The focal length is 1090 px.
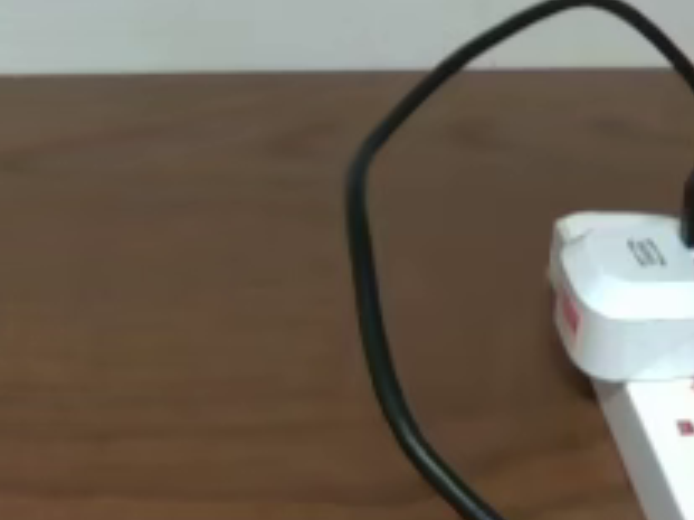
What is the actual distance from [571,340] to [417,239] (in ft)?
0.388

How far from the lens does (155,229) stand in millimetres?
465

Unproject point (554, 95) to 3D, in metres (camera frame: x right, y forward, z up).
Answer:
(0.111, 0.583, 0.088)

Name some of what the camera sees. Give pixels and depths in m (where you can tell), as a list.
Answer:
- white plug (665, 283): 0.338 m
- black cable (397, 417)

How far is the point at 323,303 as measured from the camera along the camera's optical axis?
419mm

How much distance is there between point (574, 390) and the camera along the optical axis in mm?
376

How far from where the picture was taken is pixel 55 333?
0.401 m

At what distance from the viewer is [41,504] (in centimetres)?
32.7

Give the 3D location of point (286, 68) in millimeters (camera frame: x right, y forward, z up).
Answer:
(-34, 613, 108)

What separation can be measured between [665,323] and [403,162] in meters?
0.205

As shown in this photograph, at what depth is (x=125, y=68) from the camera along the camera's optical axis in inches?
23.86

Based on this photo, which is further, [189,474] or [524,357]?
[524,357]

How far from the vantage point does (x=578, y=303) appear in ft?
1.131

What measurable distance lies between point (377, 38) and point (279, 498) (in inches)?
13.41

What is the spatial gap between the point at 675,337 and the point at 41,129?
13.49 inches

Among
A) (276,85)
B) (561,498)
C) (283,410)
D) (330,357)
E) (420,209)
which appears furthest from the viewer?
(276,85)

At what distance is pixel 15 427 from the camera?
357 millimetres

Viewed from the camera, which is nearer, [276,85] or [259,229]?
[259,229]
